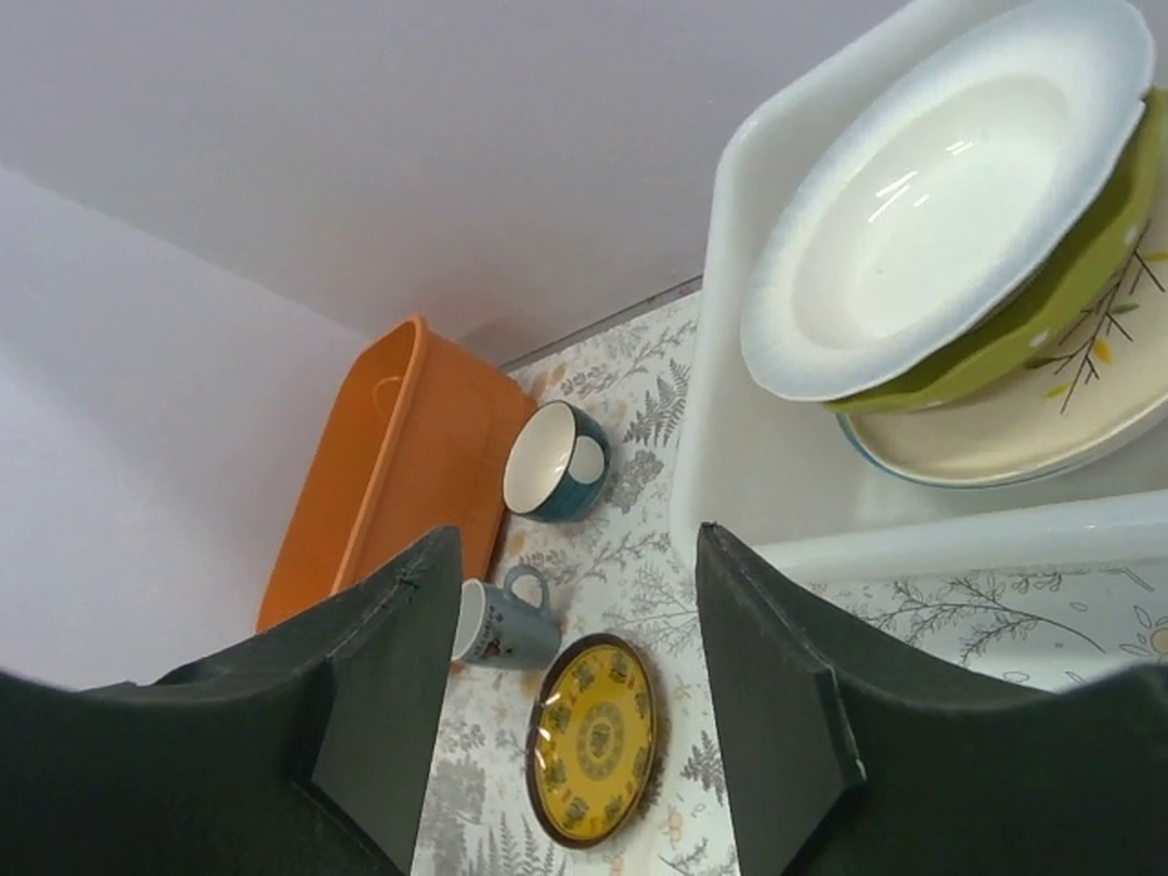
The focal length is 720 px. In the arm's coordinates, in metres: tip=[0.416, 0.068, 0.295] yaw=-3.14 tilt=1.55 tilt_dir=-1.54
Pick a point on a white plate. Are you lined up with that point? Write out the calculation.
White plate: pixel (946, 192)
Where the gripper would land, going straight down: (1133, 760)
Offset right in the picture ≈ 0.054 m, ignoring height (the point only appears left of the landing spot because of the viewpoint)
Offset up in the picture ≈ 0.240 m
Picture right, in the arm's axes = (cos(yaw), sin(yaw)) = (cos(-3.14), sin(-3.14)) = (-1.000, -0.002)
Picture up, in the arm's axes = (-sin(yaw), cos(yaw)) = (0.002, -1.000)
Move = offset right × picture right + offset up × picture up = 0.054 × (-1.000, -0.002) + 0.240 × (0.002, -1.000) = (-0.054, -0.240) m
Target = tip + move = (0.416, 0.068) + (-0.054, -0.240) = (0.362, -0.172) m
Length of the move = √((-0.054)² + (-0.240)²) = 0.246 m
Lined up (within 0.02 m)? 0.246 ≥ 0.02, so no
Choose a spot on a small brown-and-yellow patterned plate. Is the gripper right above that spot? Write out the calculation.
Small brown-and-yellow patterned plate: pixel (594, 716)
Where the gripper would land, going straight down: (1133, 760)
Offset right in the picture ≈ -0.336 m
Offset up in the picture ≈ 0.097 m
Picture right, in the arm's axes = (cos(yaw), sin(yaw)) = (cos(-3.14), sin(-3.14)) = (-1.000, -0.002)
Picture up, in the arm's axes = (-sin(yaw), cos(yaw)) = (0.002, -1.000)
Move = offset right × picture right + offset up × picture up = -0.336 × (-1.000, -0.002) + 0.097 × (0.002, -1.000) = (0.336, -0.096) m
Target = tip + move = (0.416, 0.068) + (0.336, -0.096) = (0.752, -0.028) m
Length of the move = √(0.336² + (-0.096)²) = 0.349 m
Lined up (within 0.02 m)? 0.349 ≥ 0.02, so no
